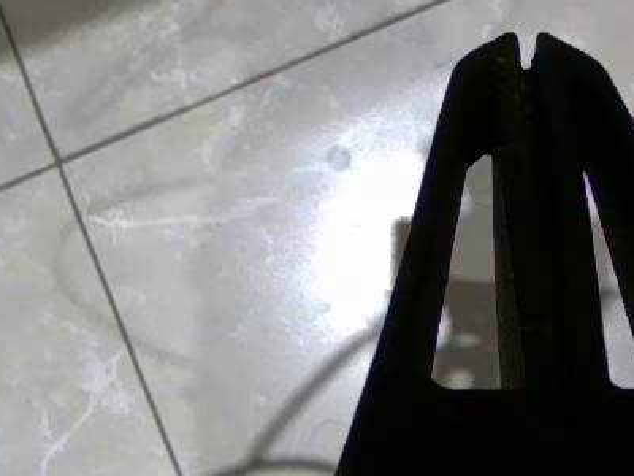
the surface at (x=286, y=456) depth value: 0.663 metres
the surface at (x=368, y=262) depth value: 0.654 metres
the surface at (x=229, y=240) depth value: 0.667 metres
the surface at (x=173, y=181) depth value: 0.671 metres
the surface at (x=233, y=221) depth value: 0.667 metres
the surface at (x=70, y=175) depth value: 0.678 metres
